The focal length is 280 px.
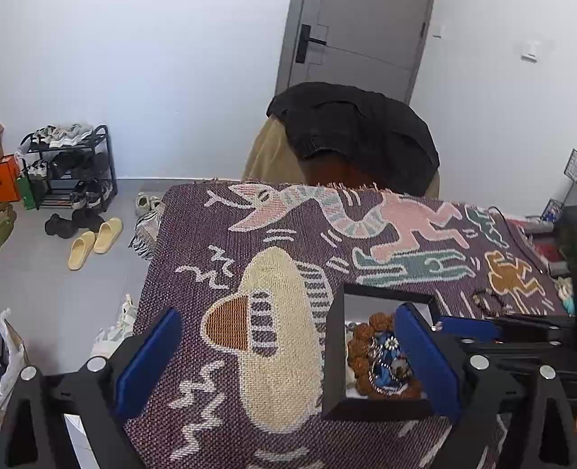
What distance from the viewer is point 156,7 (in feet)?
3.331

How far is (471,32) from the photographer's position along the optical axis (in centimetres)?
94.3

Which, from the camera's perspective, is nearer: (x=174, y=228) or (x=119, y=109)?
(x=174, y=228)

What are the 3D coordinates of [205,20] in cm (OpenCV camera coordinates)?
(-45.7, -116.8, 113.9)

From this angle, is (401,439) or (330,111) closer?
(401,439)

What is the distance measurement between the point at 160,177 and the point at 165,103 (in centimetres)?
51.8

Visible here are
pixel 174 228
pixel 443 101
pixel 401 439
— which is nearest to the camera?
pixel 401 439

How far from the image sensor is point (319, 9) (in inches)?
46.51

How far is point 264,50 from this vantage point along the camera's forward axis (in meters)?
1.319

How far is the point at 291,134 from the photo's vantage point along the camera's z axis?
583 mm

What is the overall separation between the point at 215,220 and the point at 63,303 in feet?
3.809

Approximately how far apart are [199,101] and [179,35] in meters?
0.432

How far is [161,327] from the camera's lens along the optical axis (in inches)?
3.70

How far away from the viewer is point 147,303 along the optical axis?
0.835 feet

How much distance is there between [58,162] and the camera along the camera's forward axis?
49.19 inches

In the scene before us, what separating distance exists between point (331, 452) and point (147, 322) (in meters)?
0.206

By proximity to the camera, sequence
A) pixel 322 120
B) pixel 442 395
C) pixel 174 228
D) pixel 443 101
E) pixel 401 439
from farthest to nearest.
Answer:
pixel 443 101 > pixel 322 120 > pixel 174 228 > pixel 401 439 > pixel 442 395

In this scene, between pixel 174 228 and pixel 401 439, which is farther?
pixel 174 228

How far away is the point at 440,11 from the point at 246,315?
6.447 feet

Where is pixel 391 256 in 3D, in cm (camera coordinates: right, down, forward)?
(15.4, 3.3, 39.6)

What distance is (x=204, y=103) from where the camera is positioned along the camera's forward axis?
1463mm

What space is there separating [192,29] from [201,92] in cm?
39.8

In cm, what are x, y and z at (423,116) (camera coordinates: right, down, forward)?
(85.7, -74.4, 150.1)
